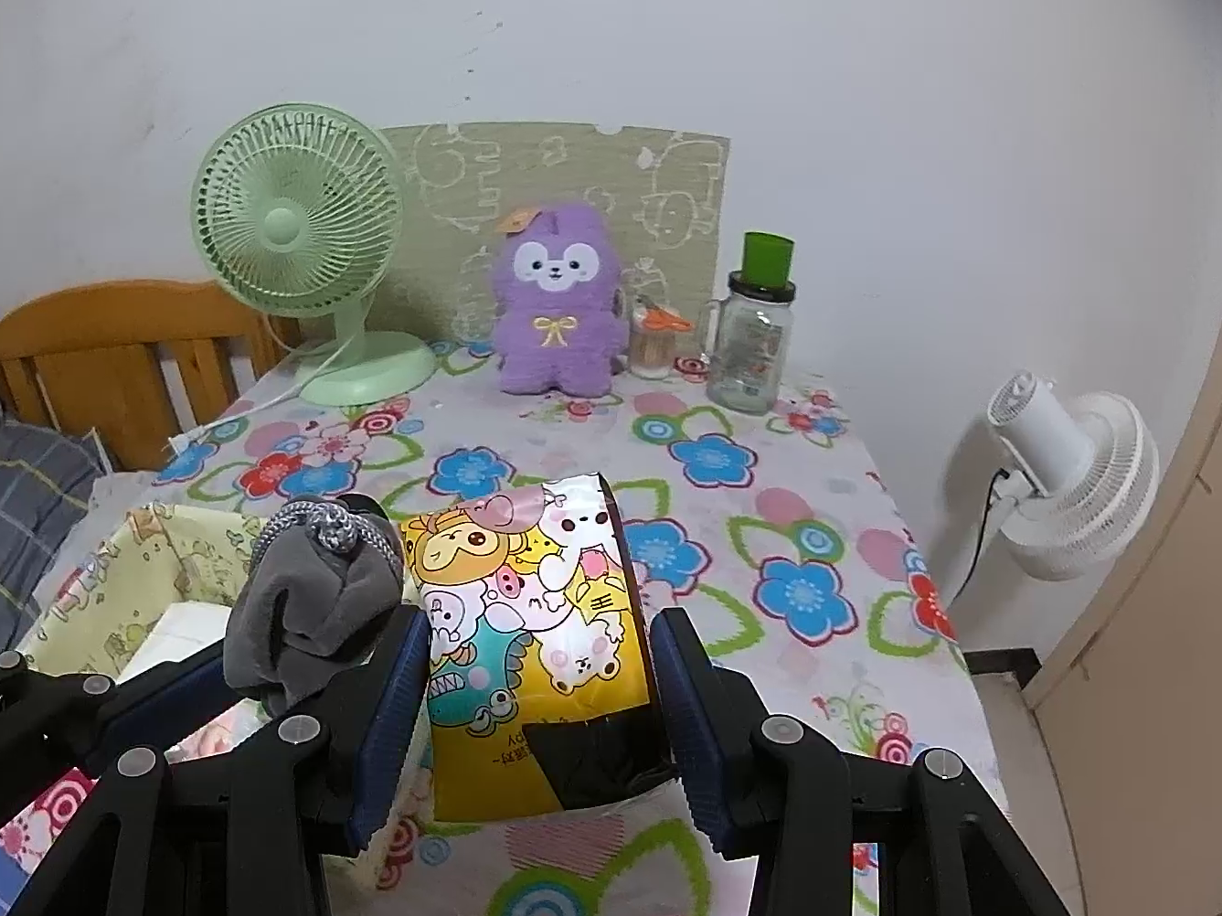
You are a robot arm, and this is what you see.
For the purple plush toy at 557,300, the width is 13.3 centimeters.
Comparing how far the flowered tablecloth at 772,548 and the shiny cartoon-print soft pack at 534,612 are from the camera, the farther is the flowered tablecloth.
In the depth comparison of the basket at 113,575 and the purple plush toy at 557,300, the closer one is the basket.
